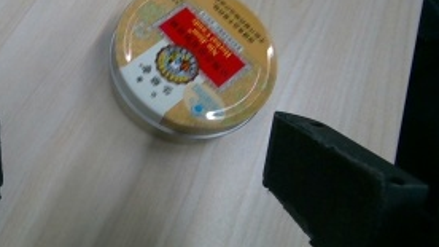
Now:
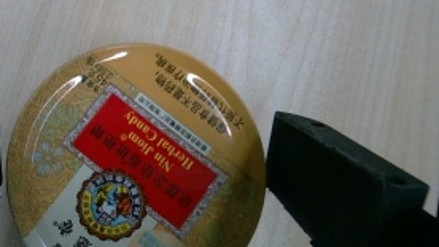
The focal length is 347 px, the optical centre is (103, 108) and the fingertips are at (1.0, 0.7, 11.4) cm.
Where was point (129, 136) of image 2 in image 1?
[193, 31]
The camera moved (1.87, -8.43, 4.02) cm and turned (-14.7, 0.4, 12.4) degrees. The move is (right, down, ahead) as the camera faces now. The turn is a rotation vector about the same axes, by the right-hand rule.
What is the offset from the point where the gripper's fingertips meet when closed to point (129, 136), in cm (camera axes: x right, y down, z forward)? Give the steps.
Match in image 1: (193, 31)
Lens distortion: small
With the camera's turn undone = (193, 31) rotated by (14.7, -0.4, -12.4) degrees = (169, -90)
Parallax in y = -90 - 136 = -226 px
Pixels from centre = -90 - 108 = -198 px
Depth = (focal length · move down - pixels from centre · move ahead) / parallax = (347 · (-8.43) - (-198) · 4.02) / (-226) = (-2925.21 - (-795.96)) / (-226) = -2129.25 / (-226) = 9.4 cm
Right of the camera = (x - centre x) · depth / focal length = (129 - 103) · 9.4 / 347 = 0.7 cm
Down from the camera = (y - centre y) · depth / focal length = (136 - 108) · 9.4 / 347 = 0.8 cm
Offset = (right, down, depth) - fingertips = (0.7, 0.8, 9.4) - (1.0, 0.7, 11.4) = (-0.3, 0.1, -2.0) cm
Would closing now pinch that exact spot? yes
